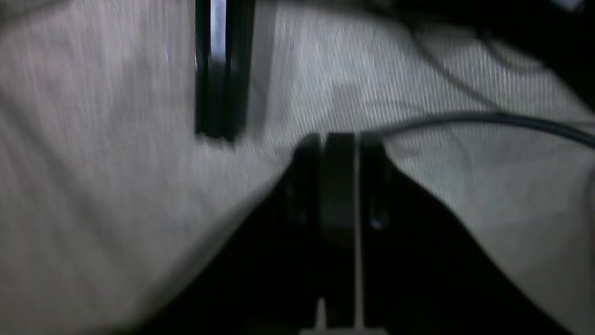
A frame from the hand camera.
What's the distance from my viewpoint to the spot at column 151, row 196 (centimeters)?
about 82.9 centimeters
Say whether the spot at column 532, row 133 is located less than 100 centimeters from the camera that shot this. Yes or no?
yes
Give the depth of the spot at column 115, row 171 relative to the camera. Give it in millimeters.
about 819 millimeters
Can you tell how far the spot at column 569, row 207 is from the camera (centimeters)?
about 66.2 centimeters
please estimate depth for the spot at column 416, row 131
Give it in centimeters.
about 66.1 centimeters
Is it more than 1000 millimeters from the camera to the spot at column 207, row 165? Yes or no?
no
